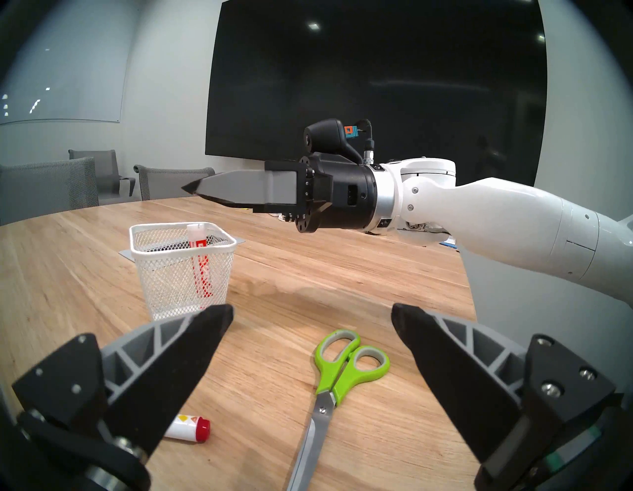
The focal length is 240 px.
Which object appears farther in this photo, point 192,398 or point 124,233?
point 124,233

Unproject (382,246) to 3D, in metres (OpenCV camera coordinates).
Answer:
(0.202, 0.010, 0.711)

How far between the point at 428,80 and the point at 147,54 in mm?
2240

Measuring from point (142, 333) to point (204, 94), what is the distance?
1.847 metres

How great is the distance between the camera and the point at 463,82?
0.799 m

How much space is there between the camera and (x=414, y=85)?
0.880 metres

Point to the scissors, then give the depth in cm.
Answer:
(337, 374), 22.5 cm

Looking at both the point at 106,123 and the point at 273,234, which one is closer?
the point at 273,234

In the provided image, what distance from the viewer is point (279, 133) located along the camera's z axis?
1.173 meters

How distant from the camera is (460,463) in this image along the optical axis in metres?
0.147

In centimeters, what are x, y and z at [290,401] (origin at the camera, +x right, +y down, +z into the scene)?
(-2.1, 13.8, 19.8)

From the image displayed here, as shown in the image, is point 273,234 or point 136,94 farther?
point 136,94

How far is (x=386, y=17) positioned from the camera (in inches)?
33.52

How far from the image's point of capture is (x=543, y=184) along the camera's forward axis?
0.820m

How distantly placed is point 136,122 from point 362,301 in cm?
245.4

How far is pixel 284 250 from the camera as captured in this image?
0.570 metres

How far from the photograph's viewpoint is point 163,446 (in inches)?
5.38

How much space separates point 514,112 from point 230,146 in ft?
4.411
